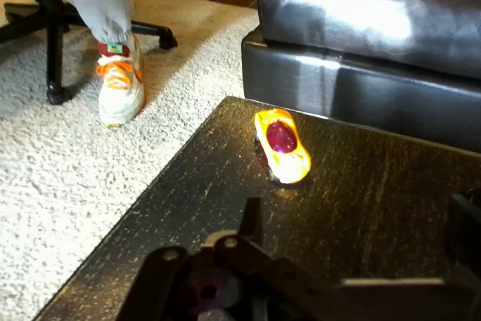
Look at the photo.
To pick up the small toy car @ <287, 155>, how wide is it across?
2.8 cm
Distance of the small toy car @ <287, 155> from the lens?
24.5 cm
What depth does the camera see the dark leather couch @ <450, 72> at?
59.4 cm
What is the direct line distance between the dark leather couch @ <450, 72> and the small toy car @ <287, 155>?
47.7 cm
